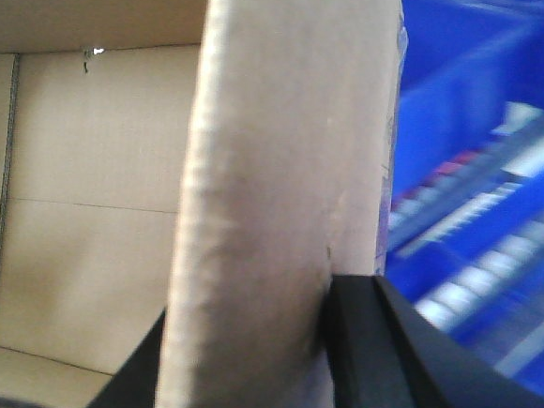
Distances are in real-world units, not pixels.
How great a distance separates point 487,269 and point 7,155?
0.519 metres

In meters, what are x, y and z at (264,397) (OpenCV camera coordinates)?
(-0.001, 0.034, 0.085)

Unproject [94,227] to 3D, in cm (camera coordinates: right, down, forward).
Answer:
(-14.2, 1.9, 37.9)

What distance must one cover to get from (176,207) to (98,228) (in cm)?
7.2

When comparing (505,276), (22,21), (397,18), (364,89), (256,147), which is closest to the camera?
(256,147)

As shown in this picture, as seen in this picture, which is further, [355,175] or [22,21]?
[22,21]

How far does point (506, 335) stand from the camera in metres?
0.500

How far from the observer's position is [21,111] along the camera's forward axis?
1.327 ft

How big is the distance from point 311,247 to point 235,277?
0.030m

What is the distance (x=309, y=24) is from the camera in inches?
3.55

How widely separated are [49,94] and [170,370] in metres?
0.388

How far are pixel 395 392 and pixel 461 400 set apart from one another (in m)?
0.013

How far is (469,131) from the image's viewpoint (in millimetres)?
679

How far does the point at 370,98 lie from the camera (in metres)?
0.146

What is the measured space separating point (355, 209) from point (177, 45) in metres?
0.265

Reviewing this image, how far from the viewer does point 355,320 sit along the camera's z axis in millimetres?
92

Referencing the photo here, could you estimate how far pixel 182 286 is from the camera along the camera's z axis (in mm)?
70

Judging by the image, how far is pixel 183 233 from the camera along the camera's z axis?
70 mm

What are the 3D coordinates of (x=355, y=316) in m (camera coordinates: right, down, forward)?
(0.017, 0.022, 0.093)

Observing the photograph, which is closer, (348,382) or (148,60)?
(348,382)

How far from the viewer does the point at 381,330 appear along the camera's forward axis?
0.294ft

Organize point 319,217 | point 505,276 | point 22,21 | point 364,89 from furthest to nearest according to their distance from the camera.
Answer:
point 505,276, point 22,21, point 364,89, point 319,217

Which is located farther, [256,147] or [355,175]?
[355,175]
